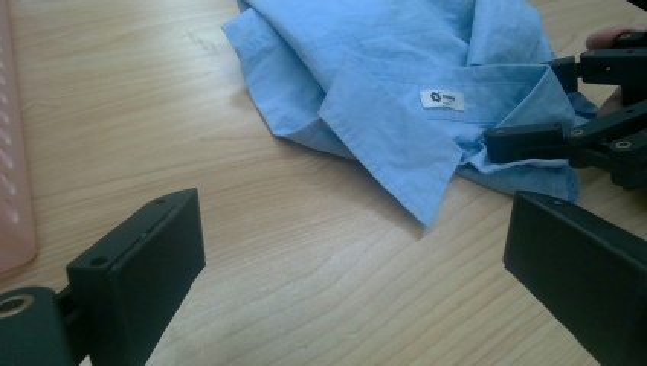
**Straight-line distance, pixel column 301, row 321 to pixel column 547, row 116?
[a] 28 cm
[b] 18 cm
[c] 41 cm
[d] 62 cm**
b

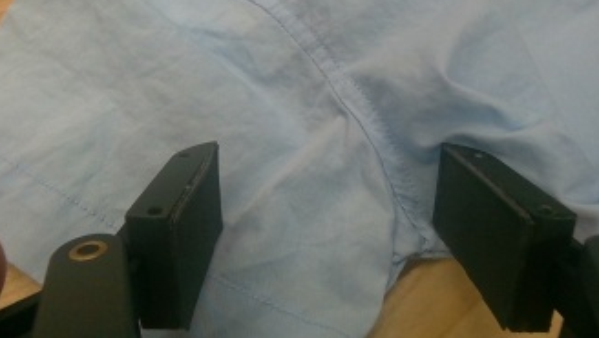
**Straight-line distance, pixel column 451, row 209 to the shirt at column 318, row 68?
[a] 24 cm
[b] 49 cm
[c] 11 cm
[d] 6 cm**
d

